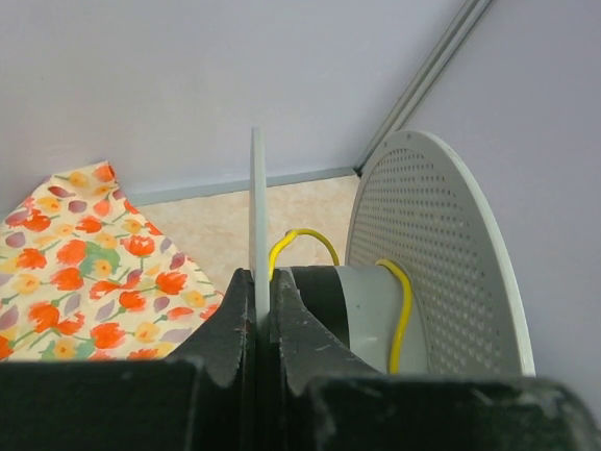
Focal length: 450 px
Depth of the surface at x=578, y=99 from the viewer? I need it in cm.
Answer:
Relative to the camera, the surface at x=578, y=99 sits at a depth of 69.4 centimeters.
Report the depth value at the surface at x=136, y=217. I need it in cm.
Answer:
Measured from the camera, the surface at x=136, y=217 is 63.6 centimeters away.
Is the separation between the surface at x=375, y=290 and the camera under 13 centimeters? Answer yes or no.
Answer:
No
How far away does the surface at x=27, y=243 sit from the point where this was shot? I need it in cm.
Answer:
The distance from the camera to the surface at x=27, y=243 is 51.5 centimeters.
How far into the scene is the surface at x=526, y=124, counting from the camera? I need it in cm.
Answer:
From where the picture was taken, the surface at x=526, y=124 is about 75.5 centimeters away.
Do you think the surface at x=289, y=355 or the surface at x=337, y=171 is closer to the camera?
Answer:
Between the surface at x=289, y=355 and the surface at x=337, y=171, the one more in the foreground is the surface at x=289, y=355.
how far is the surface at x=375, y=290 from the surface at x=27, y=243 in real life
I need it in cm.
Answer:
A straight line from the surface at x=27, y=243 to the surface at x=375, y=290 would be 49.0 centimeters long.
Distance, the surface at x=578, y=99 to the surface at x=289, y=355? I need it in cm.
Answer:
The Euclidean distance from the surface at x=578, y=99 to the surface at x=289, y=355 measures 76.8 centimeters.
